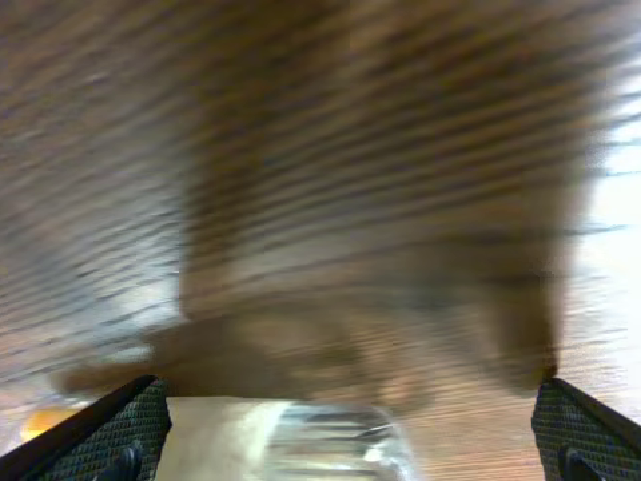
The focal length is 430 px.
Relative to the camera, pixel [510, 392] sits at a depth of 9.8 cm.
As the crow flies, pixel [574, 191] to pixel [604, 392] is 5.7 cm.
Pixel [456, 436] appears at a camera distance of 11.5 cm.
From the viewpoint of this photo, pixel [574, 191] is 6.2 cm away.
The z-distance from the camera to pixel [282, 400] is 11.7 cm.
